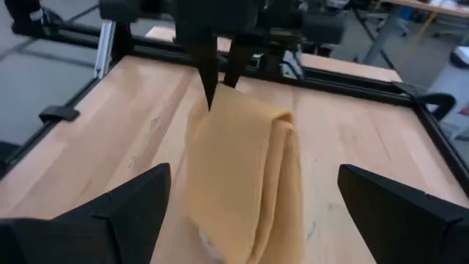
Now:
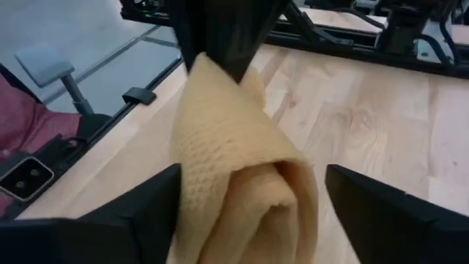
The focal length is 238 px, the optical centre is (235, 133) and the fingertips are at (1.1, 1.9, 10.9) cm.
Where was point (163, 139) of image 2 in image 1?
[96, 149]
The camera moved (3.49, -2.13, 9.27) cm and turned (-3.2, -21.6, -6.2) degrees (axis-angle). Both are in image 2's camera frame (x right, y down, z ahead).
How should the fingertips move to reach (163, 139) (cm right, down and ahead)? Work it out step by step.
In image 1: (96, 149)
Lens distortion: small
With the camera's turn undone = (96, 149) rotated by (3.2, 21.6, 6.2) degrees = (198, 126)
Shift in x = 198 - 163 = 35 px
Pixels from centre = 198 - 235 = -37 px
Depth = (focal length * move right - pixels from centre * move ahead) / shift = (238 * 3.49 - (-37) * 9.27) / 35 = (830.62 - (-342.99)) / 35 = 1173.61 / 35 = 33.5 cm
Right of the camera = (x - centre x) * depth / focal length = (163 - 235) * 33.5 / 238 = -10.1 cm
Down from the camera = (y - centre y) * depth / focal length = (139 - 133) * 33.5 / 238 = 0.8 cm
From the fingertips = (right, down, depth) - fingertips = (-10.1, 0.8, 33.5) - (1.1, 1.9, 10.9) = (-11.2, -1.1, 22.6) cm
If I closed now, would that point be between the fingertips? no
